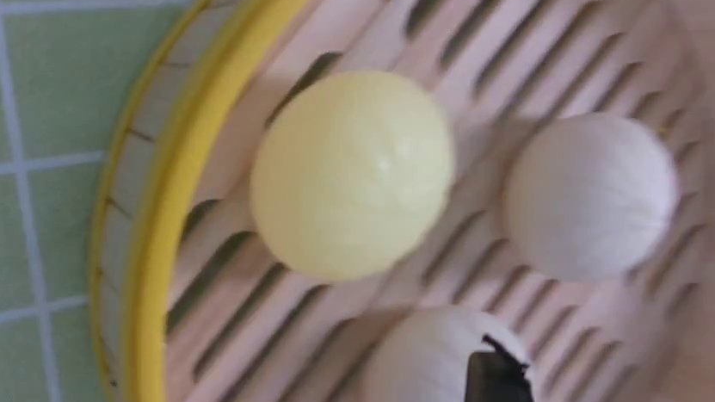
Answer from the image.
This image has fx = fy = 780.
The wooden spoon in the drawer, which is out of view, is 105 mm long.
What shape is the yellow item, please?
Round, like a ball
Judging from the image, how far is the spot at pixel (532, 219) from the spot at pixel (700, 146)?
Approx. 0.084m
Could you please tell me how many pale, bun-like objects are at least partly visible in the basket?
Three
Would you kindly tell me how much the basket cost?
I'm sorry, but the photo can't show how much the basket cost.
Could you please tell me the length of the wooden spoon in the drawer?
105 mm
